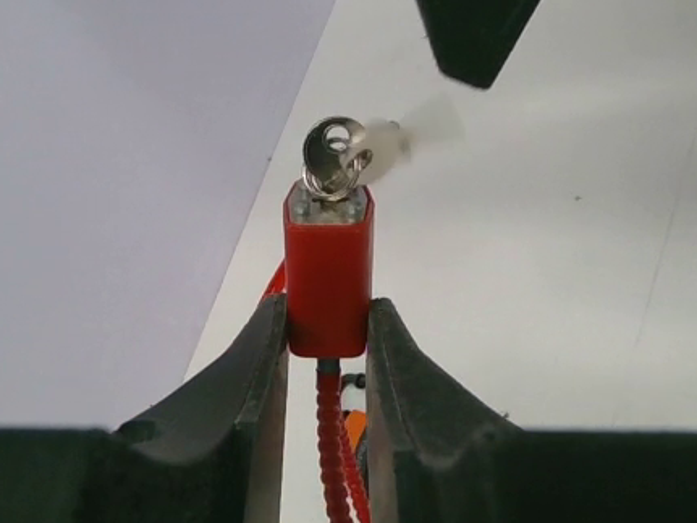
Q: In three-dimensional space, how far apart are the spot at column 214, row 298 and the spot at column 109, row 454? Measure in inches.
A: Looks like 25.0 inches.
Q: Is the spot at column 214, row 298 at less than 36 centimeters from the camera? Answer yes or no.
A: no
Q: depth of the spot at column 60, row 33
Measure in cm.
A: I'd say 54.6 centimeters.
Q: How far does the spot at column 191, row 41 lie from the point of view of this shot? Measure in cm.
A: 61.3 centimeters or so.
